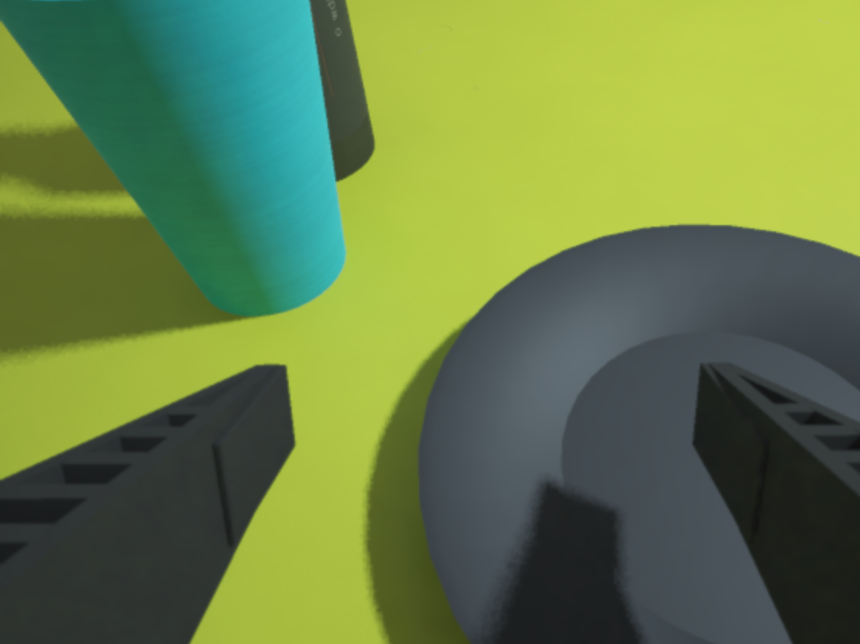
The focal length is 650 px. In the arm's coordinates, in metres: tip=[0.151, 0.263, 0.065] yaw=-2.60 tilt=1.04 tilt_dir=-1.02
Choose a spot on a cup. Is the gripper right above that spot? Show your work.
Cup: at (194, 103)
Where the gripper would land if it went straight down: (497, 463)
Offset right in the picture ≈ -0.060 m
Offset up in the picture ≈ 0.051 m
Picture right, in the arm's axes = (cos(yaw), sin(yaw)) = (cos(-2.60), sin(-2.60)) = (-0.857, -0.516)
Picture up, in the arm's axes = (-sin(yaw), cos(yaw)) = (0.516, -0.857)
Move = offset right · picture right + offset up · picture up = -0.060 · (-0.857, -0.516) + 0.051 · (0.516, -0.857) = (0.078, -0.013) m
Target = tip + move = (0.151, 0.263) + (0.078, -0.013) = (0.229, 0.250) m
Length of the move = √(0.078² + (-0.013)²) = 0.079 m
Lined up (within 0.02 m)? 0.079 ≥ 0.02, so no
